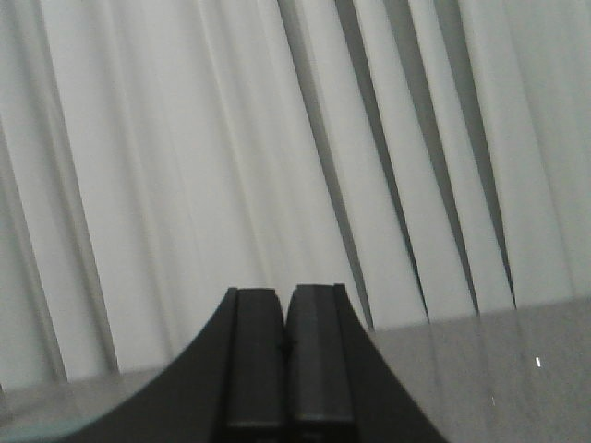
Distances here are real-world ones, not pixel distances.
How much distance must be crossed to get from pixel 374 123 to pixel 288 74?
172mm

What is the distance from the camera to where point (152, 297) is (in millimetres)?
886

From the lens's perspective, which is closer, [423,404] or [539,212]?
[423,404]

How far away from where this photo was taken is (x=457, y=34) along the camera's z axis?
2.488 feet

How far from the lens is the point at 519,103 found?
2.415 ft

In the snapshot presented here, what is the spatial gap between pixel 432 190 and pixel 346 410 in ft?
2.406

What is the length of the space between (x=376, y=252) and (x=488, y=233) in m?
0.183

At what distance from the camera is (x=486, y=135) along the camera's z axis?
2.458ft

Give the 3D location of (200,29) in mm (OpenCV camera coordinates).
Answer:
(-151, -320, 845)

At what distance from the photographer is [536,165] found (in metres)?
0.740

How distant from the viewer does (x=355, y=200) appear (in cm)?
78.9

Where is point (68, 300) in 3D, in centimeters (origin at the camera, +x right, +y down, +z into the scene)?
(-41.7, 19.0, 90.0)

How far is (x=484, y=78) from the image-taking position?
2.395ft

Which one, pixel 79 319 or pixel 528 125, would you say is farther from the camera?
pixel 79 319

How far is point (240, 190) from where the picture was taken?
854 mm

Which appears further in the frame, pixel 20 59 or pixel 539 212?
pixel 20 59

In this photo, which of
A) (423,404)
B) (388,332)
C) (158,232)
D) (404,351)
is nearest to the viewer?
(423,404)

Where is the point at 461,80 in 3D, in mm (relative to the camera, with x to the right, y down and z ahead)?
(293, -202, 759)

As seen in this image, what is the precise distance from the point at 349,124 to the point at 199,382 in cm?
73.3

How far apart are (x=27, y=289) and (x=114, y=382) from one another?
0.872 feet

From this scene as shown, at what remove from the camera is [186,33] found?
0.846 m

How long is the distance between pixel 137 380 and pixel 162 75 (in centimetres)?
56.6

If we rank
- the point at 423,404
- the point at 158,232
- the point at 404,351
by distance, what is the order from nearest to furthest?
1. the point at 423,404
2. the point at 404,351
3. the point at 158,232
